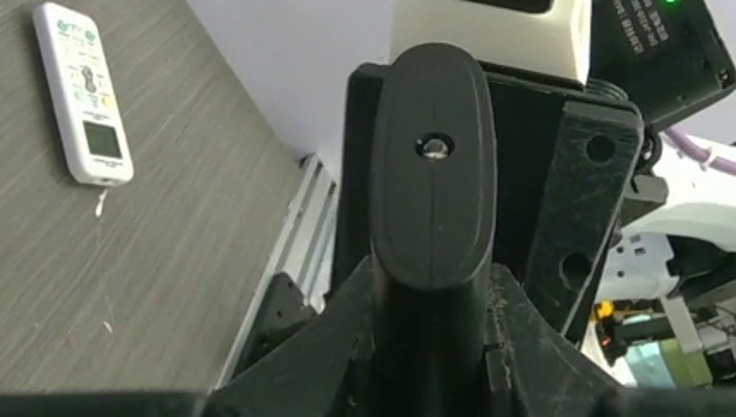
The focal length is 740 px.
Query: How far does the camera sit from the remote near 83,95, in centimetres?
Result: 52.6 centimeters.
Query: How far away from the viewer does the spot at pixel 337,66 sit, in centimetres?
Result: 78.7 centimeters.
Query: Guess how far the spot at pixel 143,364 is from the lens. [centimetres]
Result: 51.3 centimeters.
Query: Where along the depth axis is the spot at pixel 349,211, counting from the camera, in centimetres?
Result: 20.6 centimeters.
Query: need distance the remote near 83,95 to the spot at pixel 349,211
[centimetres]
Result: 38.0 centimeters.
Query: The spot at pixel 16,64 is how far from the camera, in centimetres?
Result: 51.3 centimeters.
